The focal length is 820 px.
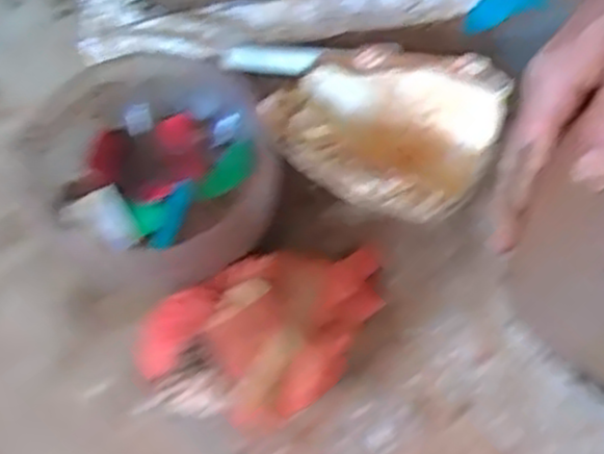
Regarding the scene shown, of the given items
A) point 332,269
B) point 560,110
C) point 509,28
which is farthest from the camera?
point 509,28

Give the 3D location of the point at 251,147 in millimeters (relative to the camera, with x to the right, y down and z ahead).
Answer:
(-56, -87, 885)

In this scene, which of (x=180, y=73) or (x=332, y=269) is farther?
(x=180, y=73)

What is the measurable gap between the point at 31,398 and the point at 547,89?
592mm

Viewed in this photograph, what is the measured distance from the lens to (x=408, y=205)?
77.6 centimetres

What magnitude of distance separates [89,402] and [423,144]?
0.437m

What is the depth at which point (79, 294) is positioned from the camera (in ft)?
2.691

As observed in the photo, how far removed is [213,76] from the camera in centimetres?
92.3

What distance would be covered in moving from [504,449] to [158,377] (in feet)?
1.038

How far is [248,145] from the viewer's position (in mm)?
891

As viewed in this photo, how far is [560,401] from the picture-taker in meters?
0.773

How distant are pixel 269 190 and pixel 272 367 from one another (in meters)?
0.171

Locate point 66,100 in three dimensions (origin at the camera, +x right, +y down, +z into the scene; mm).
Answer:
(-246, -131, 833)

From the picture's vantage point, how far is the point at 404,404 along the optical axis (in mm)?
775

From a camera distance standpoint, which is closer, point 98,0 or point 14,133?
point 14,133

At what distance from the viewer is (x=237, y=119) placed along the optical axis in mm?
888

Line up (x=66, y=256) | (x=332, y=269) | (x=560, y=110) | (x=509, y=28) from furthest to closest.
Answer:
(x=509, y=28), (x=66, y=256), (x=332, y=269), (x=560, y=110)

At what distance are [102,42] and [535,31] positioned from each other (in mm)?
530

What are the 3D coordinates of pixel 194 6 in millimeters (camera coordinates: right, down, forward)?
(-135, -277, 1012)

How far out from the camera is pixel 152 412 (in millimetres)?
763

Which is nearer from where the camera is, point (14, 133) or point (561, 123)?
point (561, 123)

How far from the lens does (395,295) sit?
2.734 feet

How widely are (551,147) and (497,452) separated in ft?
1.434
